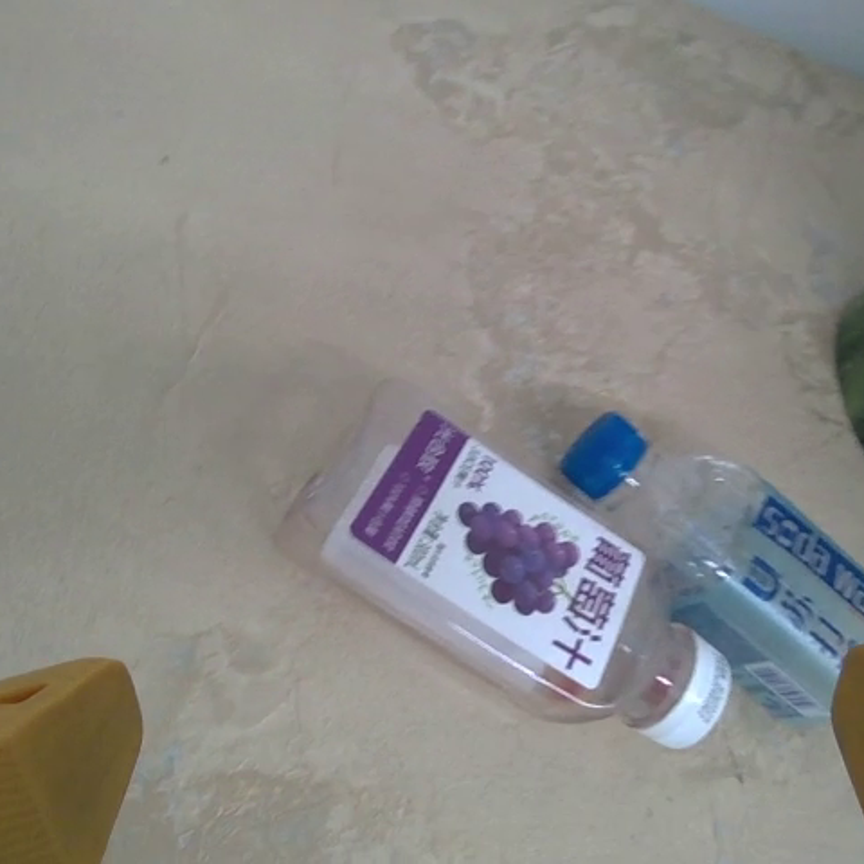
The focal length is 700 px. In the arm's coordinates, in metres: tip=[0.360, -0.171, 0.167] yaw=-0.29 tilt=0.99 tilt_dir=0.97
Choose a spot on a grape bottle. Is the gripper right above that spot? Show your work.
Grape bottle: pixel (499, 567)
Where the gripper would land: (275, 735)
Error right in the picture ~ 0.056 m
Error up in the picture ~ 0.049 m
Picture right, in the arm's axes = (cos(yaw), sin(yaw)) = (cos(-0.29), sin(-0.29)) = (0.958, -0.286)
Picture up, in the arm's axes = (-sin(yaw), cos(yaw)) = (0.286, 0.958)
Move = error right * picture right + error up * picture up = 0.056 * (0.958, -0.286) + 0.049 * (0.286, 0.958) = (0.068, 0.031) m
Target = tip + move = (0.360, -0.171) + (0.068, 0.031) = (0.428, -0.140) m
Distance to move = sqrt(0.068**2 + 0.031**2) = 0.075 m
Lined up (within 0.02 m)? 0.075 >= 0.02, so no
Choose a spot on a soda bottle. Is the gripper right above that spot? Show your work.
Soda bottle: pixel (751, 558)
Where the gripper would land: (275, 735)
Error right in the picture ~ 0.149 m
Error up in the picture ~ 0.059 m
Picture right, in the arm's axes = (cos(yaw), sin(yaw)) = (cos(-0.29), sin(-0.29)) = (0.958, -0.286)
Picture up, in the arm's axes = (-sin(yaw), cos(yaw)) = (0.286, 0.958)
Move = error right * picture right + error up * picture up = 0.149 * (0.958, -0.286) + 0.059 * (0.286, 0.958) = (0.160, 0.014) m
Target = tip + move = (0.360, -0.171) + (0.160, 0.014) = (0.520, -0.157) m
Distance to move = sqrt(0.160**2 + 0.014**2) = 0.161 m
Lined up (within 0.02 m)? 0.161 >= 0.02, so no
